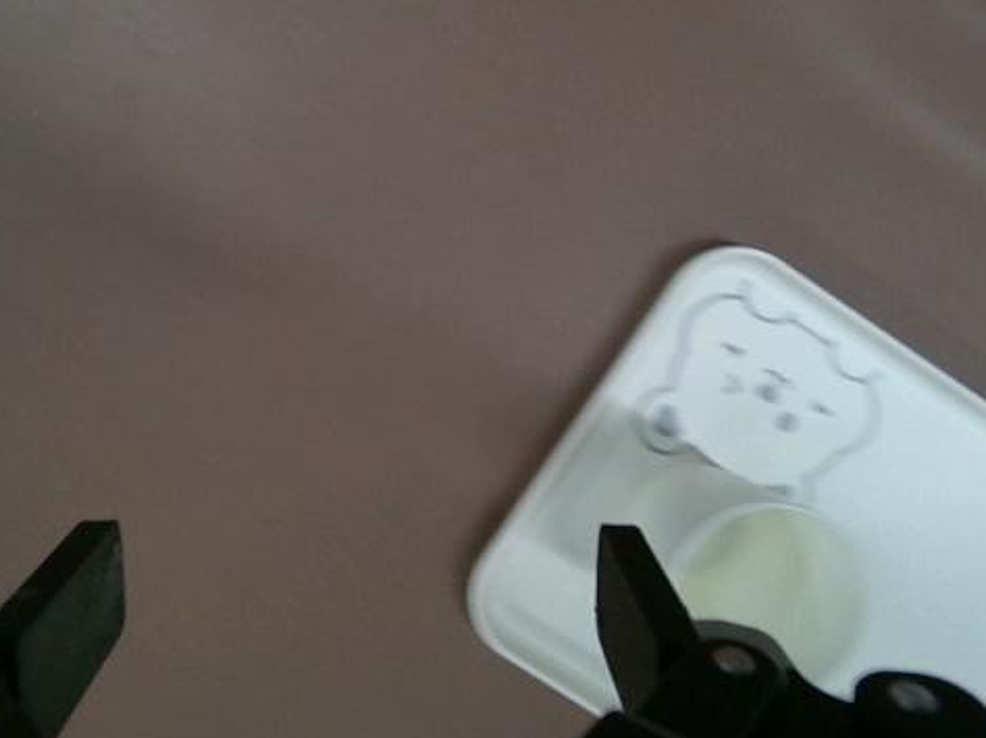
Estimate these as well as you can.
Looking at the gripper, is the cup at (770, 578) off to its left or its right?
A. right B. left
A
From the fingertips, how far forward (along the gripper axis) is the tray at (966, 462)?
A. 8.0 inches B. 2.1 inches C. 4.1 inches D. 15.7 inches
A
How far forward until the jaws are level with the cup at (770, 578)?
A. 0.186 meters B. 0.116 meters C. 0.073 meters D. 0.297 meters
A
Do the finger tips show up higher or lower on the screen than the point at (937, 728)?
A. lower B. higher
B
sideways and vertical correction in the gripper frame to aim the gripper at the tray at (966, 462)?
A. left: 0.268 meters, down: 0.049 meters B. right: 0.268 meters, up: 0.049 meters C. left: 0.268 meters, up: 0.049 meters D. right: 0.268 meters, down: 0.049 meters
D
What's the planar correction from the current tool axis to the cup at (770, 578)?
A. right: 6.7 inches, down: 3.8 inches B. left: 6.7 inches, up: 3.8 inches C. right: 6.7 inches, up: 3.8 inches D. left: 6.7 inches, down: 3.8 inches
A
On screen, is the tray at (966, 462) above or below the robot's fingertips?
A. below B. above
B
